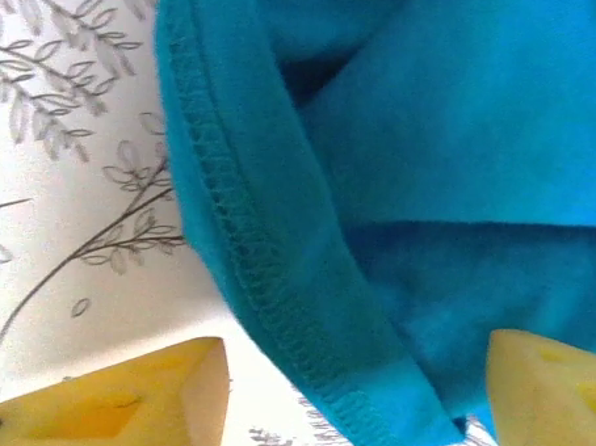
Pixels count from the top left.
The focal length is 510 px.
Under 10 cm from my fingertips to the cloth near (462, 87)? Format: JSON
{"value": true}

